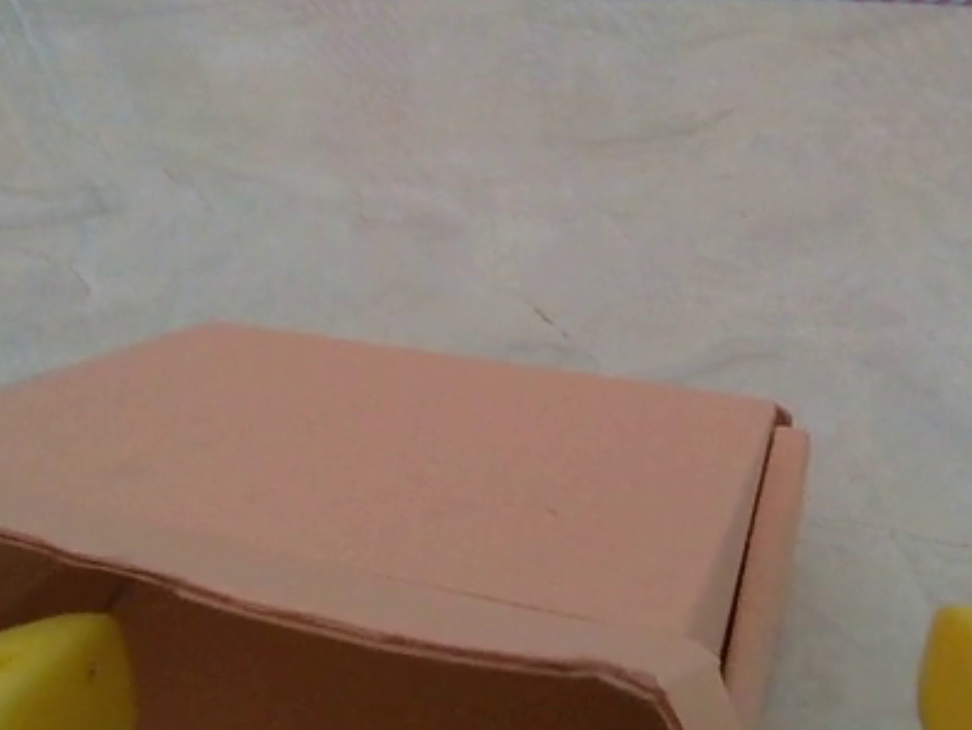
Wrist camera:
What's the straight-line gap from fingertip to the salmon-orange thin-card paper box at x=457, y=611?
~9 mm.

